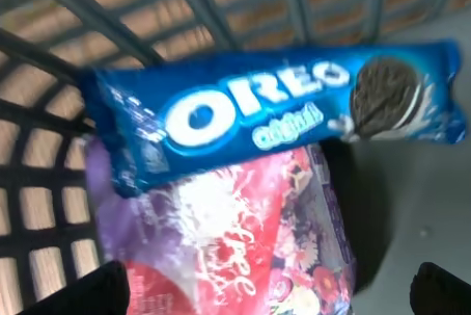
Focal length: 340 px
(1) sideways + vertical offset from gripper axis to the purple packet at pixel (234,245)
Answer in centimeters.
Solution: left by 1.5 centimeters; down by 3.4 centimeters
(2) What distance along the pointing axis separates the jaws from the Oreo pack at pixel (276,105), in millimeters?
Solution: 73 millimeters
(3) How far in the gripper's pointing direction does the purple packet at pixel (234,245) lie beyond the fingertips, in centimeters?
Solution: 5.6 centimeters
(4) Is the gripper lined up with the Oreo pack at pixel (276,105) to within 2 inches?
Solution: yes
